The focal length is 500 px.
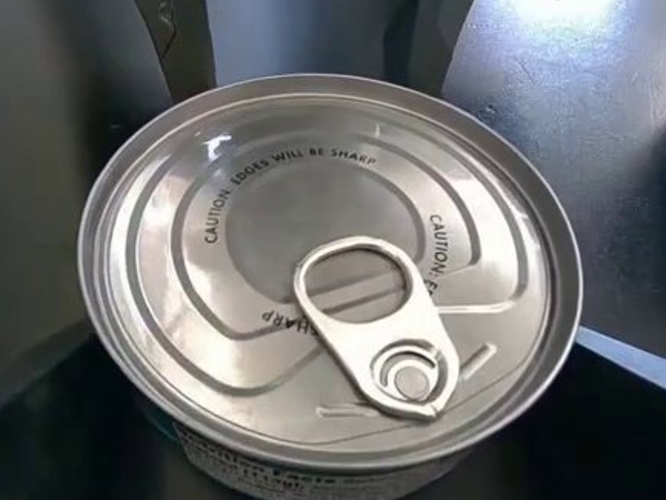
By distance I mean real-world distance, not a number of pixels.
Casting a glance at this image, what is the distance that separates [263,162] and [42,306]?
64mm

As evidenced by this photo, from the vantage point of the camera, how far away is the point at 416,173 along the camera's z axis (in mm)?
96

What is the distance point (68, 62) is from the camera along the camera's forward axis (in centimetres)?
16.5

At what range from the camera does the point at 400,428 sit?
0.232ft

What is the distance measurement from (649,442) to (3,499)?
0.09 metres

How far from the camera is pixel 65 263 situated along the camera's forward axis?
11.7 cm

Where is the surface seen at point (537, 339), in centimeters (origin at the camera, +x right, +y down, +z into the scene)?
(3.0, 1.3, 7.8)

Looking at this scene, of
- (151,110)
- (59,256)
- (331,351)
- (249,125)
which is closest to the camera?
(331,351)

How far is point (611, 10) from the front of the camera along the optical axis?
19.1 centimetres

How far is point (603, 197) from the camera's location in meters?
0.14

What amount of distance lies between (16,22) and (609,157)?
20.9cm

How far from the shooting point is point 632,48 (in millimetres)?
177

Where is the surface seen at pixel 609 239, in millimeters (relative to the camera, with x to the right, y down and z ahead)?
(67, -3, 129)

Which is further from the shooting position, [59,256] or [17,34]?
[17,34]

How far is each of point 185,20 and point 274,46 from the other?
0.186 ft

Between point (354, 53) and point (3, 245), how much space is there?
12.3 cm

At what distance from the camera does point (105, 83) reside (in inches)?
6.23

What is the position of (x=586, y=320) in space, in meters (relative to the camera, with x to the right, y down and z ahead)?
(0.055, 0.015, 0.116)

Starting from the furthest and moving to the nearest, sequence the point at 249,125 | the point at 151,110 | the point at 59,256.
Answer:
1. the point at 151,110
2. the point at 59,256
3. the point at 249,125

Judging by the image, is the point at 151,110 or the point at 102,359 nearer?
the point at 102,359

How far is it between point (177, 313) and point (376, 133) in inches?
2.06

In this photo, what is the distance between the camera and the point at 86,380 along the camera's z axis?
0.08m

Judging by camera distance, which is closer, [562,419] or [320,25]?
[562,419]
